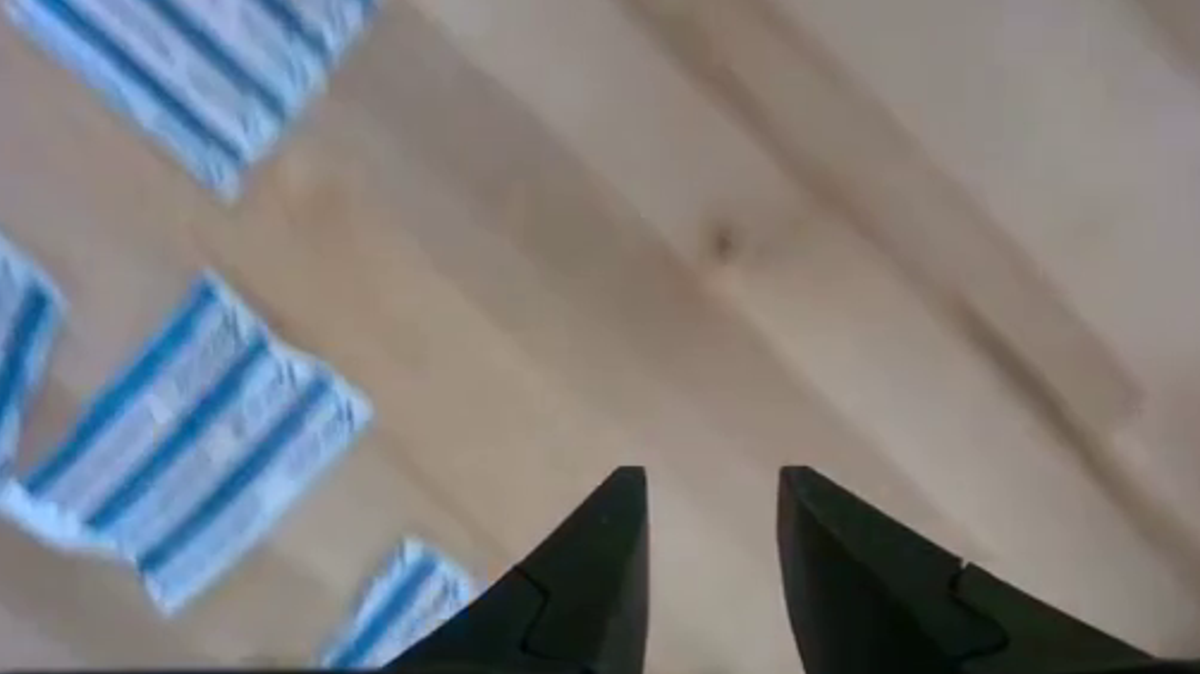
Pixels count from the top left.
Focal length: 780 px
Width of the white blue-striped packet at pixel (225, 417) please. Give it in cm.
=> ~5.5cm.
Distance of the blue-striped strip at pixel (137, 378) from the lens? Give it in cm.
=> ~20.0cm.
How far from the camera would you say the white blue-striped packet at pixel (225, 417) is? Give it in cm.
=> ~20.2cm.
